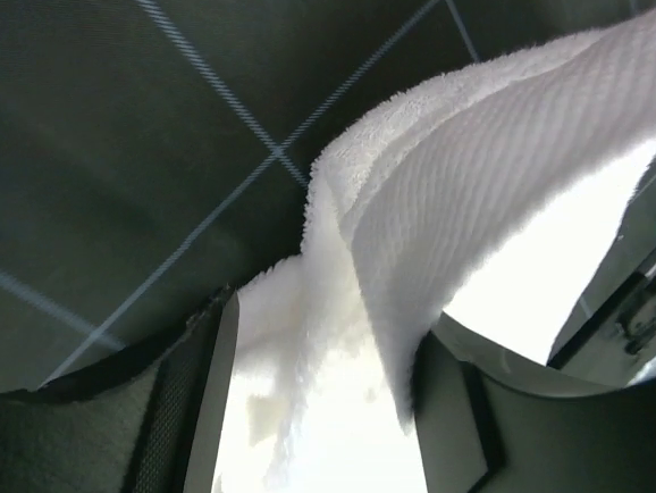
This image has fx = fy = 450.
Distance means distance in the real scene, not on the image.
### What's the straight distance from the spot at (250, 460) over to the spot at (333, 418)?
approximately 4.6 cm

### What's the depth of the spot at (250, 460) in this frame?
approximately 19.5 cm

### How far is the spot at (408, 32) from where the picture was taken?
approximately 19.5 cm

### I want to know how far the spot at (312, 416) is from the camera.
approximately 17.7 cm

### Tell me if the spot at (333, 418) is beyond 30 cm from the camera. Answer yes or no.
no

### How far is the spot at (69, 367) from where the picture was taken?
approximately 18.8 cm

